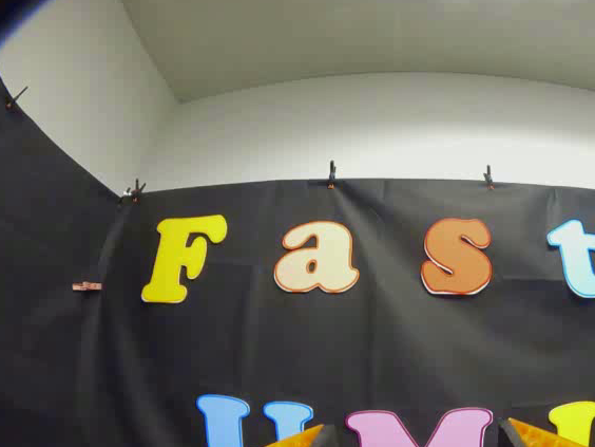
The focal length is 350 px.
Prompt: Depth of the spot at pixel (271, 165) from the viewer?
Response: 75.5 inches

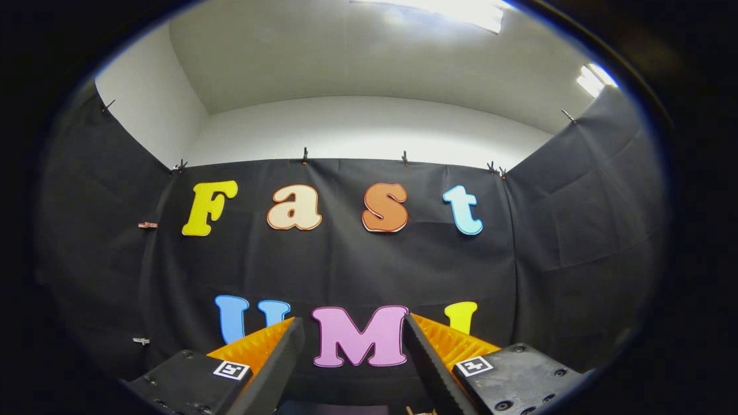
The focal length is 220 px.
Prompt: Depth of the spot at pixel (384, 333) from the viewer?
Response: 25.8 inches

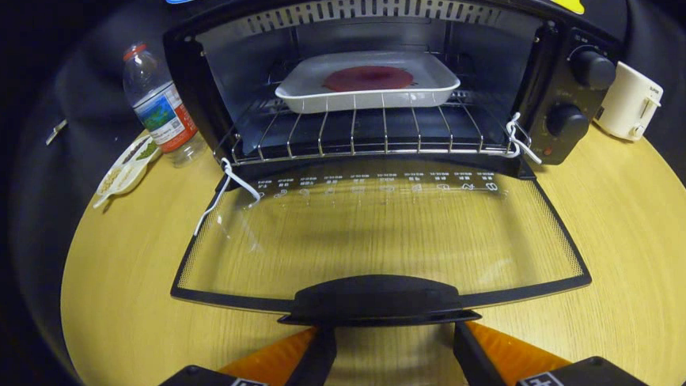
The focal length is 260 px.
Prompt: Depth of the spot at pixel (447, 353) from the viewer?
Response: 4.8 inches

